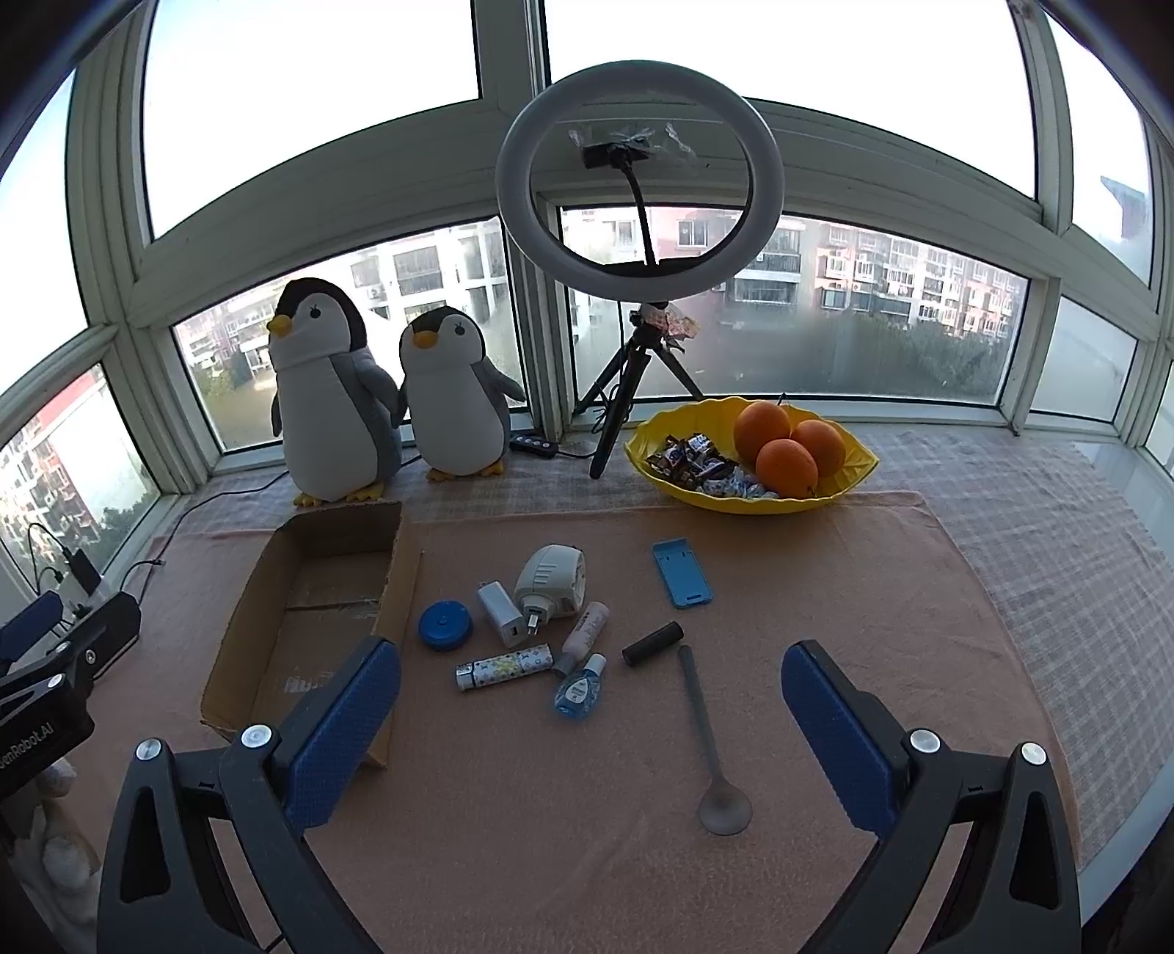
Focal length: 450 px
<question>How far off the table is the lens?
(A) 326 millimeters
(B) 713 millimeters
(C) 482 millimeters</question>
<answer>A</answer>
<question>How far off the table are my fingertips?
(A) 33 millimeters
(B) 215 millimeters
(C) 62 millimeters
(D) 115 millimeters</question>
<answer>B</answer>
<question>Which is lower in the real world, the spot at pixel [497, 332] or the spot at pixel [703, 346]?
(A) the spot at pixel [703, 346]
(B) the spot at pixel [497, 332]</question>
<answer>A</answer>
